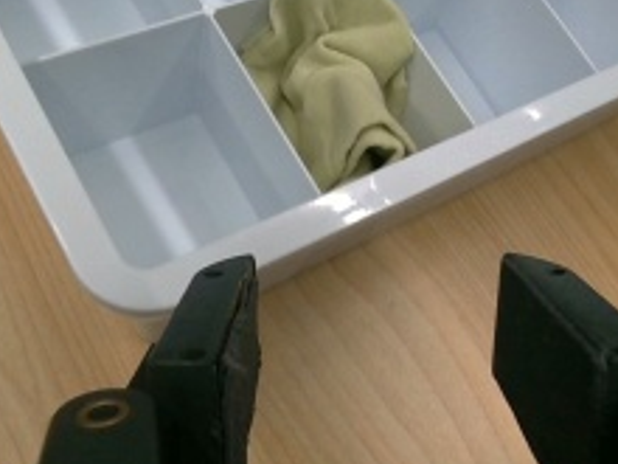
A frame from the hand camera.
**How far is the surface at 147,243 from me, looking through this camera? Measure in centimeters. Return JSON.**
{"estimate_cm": 20.9}

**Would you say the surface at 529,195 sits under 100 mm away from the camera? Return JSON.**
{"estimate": false}

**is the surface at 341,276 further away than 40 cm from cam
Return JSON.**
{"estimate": false}

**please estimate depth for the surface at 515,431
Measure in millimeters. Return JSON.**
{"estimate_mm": 215}

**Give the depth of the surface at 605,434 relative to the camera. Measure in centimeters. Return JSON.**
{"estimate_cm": 7.0}

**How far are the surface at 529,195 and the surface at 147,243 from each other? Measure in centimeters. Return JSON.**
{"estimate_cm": 15.7}

